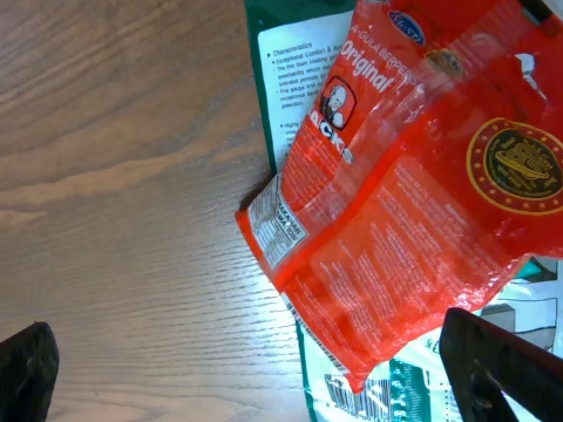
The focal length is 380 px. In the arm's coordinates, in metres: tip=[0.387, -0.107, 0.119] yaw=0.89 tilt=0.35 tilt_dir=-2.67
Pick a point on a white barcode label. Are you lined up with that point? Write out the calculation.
White barcode label: at (278, 229)
Going straight down, the gripper lands at: (292, 247)
Error right in the picture ≈ -0.007 m
Error up in the picture ≈ 0.006 m
Picture right, in the arm's axes = (cos(yaw), sin(yaw)) = (cos(0.89), sin(0.89)) = (0.629, 0.777)
Picture up, in the arm's axes = (-sin(yaw), cos(yaw)) = (-0.777, 0.629)
Move = error right × picture right + error up × picture up = -0.007 × (0.629, 0.777) + 0.006 × (-0.777, 0.629) = (-0.009, -0.002) m
Target = tip + move = (0.387, -0.107) + (-0.009, -0.002) = (0.378, -0.109) m
Distance to move = √((-0.009)² + (-0.002)²) = 0.009 m
Lined up (within 0.02 m)? 0.009 < 0.02, so yes
